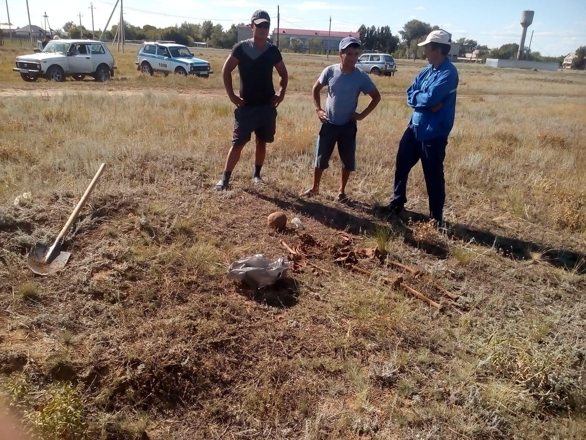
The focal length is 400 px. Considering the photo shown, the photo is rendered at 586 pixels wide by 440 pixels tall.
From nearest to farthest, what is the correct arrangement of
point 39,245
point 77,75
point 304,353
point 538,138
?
point 304,353 < point 39,245 < point 538,138 < point 77,75

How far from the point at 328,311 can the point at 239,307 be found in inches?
26.4

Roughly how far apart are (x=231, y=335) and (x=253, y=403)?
1.82 ft

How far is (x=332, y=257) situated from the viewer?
12.5 ft

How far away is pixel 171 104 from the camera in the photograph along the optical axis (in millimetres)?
10031

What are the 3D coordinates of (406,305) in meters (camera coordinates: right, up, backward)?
(0.90, -0.67, -3.18)

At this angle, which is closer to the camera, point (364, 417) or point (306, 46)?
point (364, 417)

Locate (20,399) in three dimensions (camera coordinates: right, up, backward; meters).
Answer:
(-1.46, -0.96, -2.16)

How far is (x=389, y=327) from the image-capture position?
2.90 m

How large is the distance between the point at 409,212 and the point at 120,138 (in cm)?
470

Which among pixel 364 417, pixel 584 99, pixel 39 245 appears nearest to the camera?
pixel 364 417

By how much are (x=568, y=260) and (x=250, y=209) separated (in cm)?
343

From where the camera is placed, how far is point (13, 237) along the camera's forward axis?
3381mm

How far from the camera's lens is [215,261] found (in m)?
3.47

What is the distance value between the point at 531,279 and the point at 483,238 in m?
0.79

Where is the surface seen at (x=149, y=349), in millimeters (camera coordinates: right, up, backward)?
(-902, -815, -2535)

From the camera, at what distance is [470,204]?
541cm

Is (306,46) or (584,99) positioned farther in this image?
(306,46)

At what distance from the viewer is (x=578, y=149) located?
880 cm

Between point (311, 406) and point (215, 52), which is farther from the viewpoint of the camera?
point (215, 52)

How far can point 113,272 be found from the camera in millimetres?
3131

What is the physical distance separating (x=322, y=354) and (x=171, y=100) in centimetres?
946

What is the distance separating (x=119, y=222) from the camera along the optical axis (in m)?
3.81
